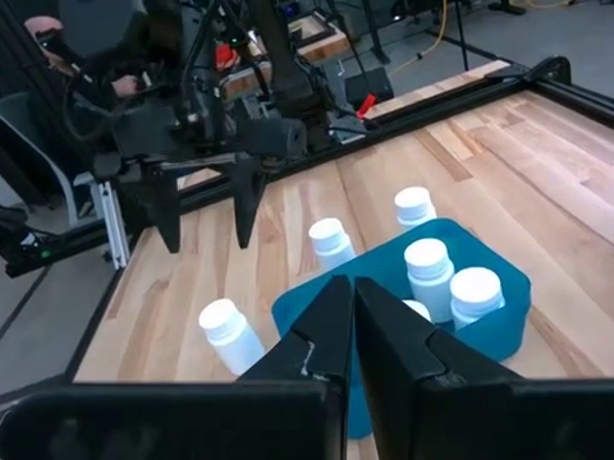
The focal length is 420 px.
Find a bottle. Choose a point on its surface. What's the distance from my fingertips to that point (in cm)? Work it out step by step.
Where the fingertips would meet: at (360, 298), depth: about 10.9 cm
Bottle: at (233, 337), depth: about 38.2 cm
Forward = object depth - fingertip depth = 38.2 - 10.9 = 27.3 cm
Right of the fingertips: about -9.0 cm
Down from the fingertips: about 8.3 cm
Straight-line distance = sqrt(forward^2 + right^2 + down^2) = sqrt(27.3^2 + (-9.0)^2 + 8.3^2) = 29.9 cm
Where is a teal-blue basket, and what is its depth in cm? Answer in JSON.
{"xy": [494, 334], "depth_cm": 30.4}
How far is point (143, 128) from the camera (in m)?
0.31
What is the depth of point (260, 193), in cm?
37.8
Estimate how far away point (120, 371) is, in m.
0.47
